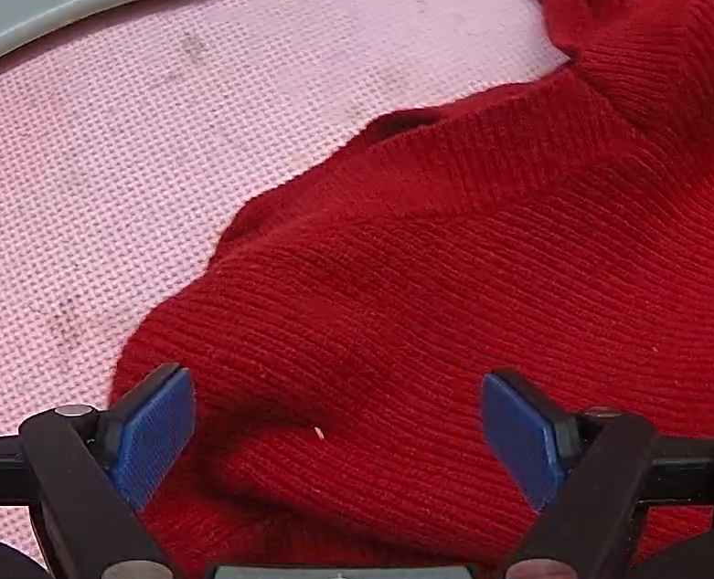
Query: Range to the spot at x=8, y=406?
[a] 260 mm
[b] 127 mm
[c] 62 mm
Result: [a]
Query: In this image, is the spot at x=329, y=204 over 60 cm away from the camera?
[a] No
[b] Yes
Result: [a]
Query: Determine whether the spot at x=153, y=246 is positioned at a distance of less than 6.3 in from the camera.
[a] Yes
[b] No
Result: [b]
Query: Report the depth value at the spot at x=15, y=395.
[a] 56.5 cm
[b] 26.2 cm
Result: [b]
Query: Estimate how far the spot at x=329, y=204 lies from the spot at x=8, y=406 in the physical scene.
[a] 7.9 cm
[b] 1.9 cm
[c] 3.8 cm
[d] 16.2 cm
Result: [d]
